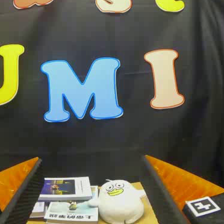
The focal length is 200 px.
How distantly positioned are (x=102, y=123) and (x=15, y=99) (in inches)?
17.12

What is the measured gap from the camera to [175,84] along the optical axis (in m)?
0.948

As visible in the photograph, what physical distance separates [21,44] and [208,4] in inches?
43.16

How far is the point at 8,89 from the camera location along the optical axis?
0.864m

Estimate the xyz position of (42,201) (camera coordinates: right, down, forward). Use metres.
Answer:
(-0.236, 0.386, 0.620)

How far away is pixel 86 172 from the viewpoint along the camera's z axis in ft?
3.083

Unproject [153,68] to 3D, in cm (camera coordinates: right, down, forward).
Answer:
(20.8, -23.6, 93.2)

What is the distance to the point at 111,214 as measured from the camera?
1.822ft

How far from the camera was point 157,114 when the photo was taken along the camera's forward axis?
0.950 m

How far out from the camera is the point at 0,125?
876 mm

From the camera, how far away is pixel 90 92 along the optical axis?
90.8 centimetres

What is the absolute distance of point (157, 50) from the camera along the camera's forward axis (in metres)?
0.927

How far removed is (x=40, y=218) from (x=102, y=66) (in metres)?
0.796

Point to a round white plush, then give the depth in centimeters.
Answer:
[120, 202], 56.2 centimeters

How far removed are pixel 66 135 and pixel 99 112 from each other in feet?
0.657
